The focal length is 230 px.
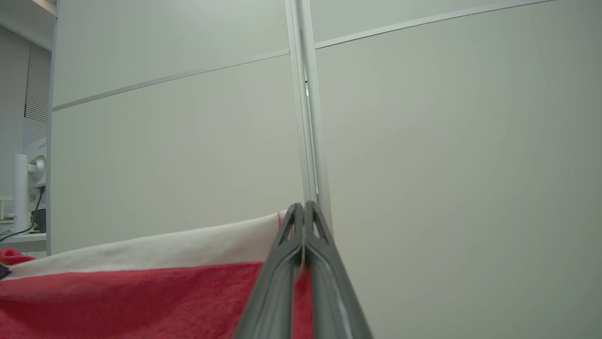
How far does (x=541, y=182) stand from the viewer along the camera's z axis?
0.526m

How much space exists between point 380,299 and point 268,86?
2.180ft

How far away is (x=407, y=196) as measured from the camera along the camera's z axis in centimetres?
59.4

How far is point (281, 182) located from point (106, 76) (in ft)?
2.558

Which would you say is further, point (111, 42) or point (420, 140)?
point (111, 42)

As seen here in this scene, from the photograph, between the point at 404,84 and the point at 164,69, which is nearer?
the point at 404,84

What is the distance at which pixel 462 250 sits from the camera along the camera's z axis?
559 millimetres

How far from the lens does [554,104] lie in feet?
1.725

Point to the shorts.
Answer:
[140, 291]

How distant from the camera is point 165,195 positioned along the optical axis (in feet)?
2.424

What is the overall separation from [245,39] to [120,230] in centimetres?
74.2

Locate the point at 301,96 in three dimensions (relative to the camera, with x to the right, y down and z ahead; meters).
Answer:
(0.002, -0.261, 0.661)

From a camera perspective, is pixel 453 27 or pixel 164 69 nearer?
pixel 453 27

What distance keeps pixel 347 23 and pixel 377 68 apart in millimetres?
161

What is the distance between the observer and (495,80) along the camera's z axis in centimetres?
55.9

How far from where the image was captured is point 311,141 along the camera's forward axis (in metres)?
0.657

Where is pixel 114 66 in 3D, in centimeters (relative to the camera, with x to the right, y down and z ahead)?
(-67.0, -43.8, 81.4)

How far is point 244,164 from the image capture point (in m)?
0.691
